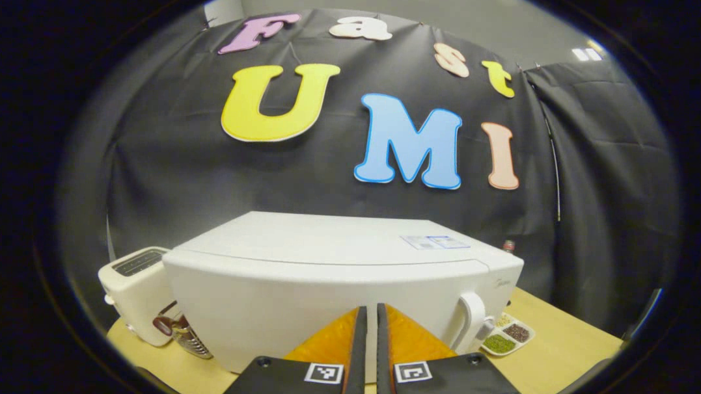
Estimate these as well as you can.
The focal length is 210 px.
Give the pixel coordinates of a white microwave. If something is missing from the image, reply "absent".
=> 340,287
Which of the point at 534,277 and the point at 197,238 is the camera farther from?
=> the point at 534,277
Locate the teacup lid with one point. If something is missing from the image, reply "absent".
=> absent
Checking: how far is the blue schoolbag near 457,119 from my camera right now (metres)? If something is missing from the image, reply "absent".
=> absent
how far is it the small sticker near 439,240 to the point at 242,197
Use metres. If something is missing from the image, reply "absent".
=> 0.501 meters
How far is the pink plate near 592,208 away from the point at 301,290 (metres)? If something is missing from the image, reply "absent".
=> absent
